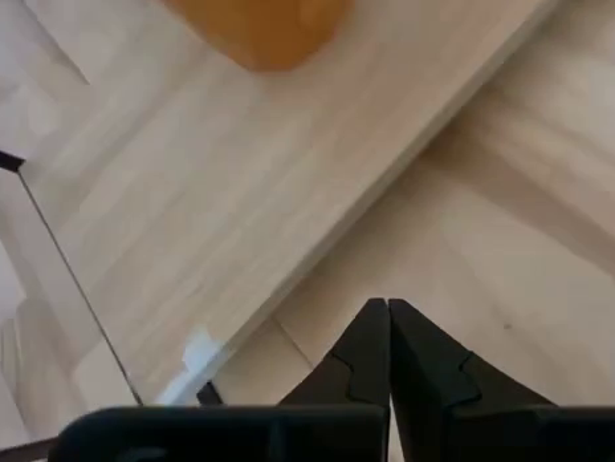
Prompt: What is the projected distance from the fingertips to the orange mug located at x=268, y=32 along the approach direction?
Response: About 11.8 centimetres.

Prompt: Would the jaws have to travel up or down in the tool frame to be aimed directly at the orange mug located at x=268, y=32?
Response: Up.

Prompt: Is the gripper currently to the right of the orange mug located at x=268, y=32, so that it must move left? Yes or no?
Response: Yes.

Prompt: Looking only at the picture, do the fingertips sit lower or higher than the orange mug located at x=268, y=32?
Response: Lower.

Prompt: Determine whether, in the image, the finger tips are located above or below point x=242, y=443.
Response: Above.

